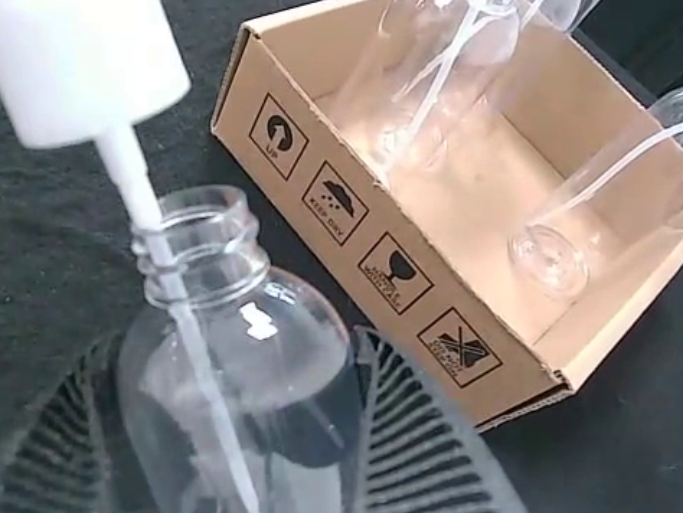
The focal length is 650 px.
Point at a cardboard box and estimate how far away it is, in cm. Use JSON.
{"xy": [417, 252], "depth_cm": 20.3}
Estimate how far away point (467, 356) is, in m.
0.207
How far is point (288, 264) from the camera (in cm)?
23.9
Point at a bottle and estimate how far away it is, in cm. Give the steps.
Position in the image: (250, 461)
Edge pixels: (124, 417), (359, 391)
Apparent size = √((359 - 124)² + (417 - 391)²) = 236 px
Physical size ≈ 4.4 cm
Depth = focal length · physical size / apparent size = 650 · 4.4 / 236 = 12.1 cm
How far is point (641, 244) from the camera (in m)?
0.270
